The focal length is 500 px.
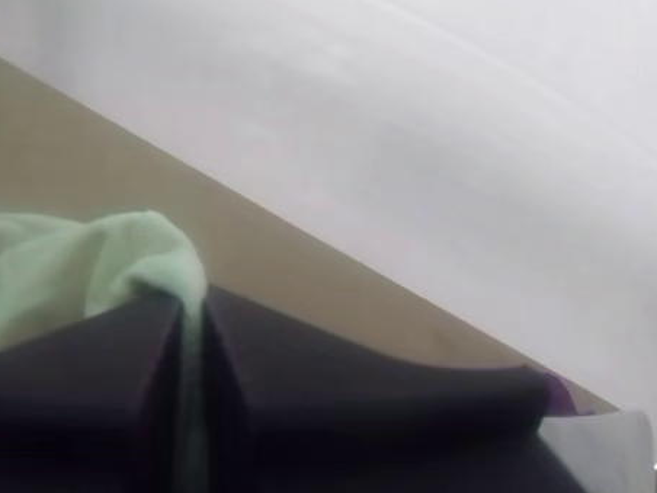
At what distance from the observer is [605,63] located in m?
0.434

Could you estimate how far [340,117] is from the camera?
0.580 m

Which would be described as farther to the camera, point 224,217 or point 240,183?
point 240,183

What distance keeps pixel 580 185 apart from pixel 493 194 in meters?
0.108

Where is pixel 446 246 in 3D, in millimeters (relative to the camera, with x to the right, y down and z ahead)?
(153, 3, 630)

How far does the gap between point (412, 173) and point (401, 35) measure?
0.539 ft

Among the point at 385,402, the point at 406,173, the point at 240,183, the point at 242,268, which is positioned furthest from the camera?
the point at 240,183

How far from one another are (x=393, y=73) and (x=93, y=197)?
347 mm

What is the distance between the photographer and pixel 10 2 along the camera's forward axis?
64.6 cm

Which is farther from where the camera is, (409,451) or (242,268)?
(242,268)

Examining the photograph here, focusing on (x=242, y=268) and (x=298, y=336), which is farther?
(x=242, y=268)

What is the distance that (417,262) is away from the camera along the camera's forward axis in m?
0.661

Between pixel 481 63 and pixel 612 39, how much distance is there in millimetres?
150

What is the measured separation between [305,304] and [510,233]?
0.280 m

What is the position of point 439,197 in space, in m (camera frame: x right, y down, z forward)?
(0.136, -0.055, 0.596)

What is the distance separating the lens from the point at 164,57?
2.012 ft

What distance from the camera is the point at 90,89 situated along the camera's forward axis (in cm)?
69.8

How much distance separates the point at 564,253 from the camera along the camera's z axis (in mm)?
576

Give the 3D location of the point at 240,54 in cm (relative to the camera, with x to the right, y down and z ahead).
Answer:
(-10.3, -23.5, 57.5)

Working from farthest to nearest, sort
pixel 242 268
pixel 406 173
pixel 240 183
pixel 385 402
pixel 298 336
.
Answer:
pixel 240 183 → pixel 406 173 → pixel 242 268 → pixel 298 336 → pixel 385 402

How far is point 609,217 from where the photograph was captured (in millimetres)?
527

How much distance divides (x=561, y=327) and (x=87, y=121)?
67.4 cm

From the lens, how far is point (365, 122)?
22.56 inches
